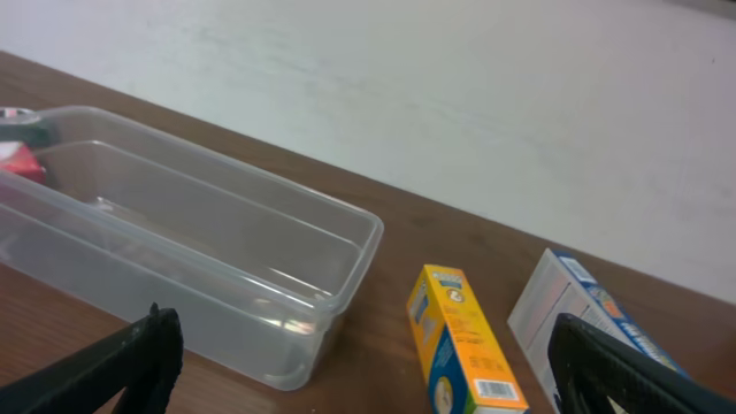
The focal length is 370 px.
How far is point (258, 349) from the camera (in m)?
0.246
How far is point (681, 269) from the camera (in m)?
0.578
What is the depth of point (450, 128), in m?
0.562
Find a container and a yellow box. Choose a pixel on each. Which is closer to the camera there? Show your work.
Container: pixel (159, 223), depth ≈ 38.3 cm
Yellow box: pixel (468, 375), depth ≈ 25.0 cm
Depths: 25.0 < 38.3
Closer to the camera: yellow box
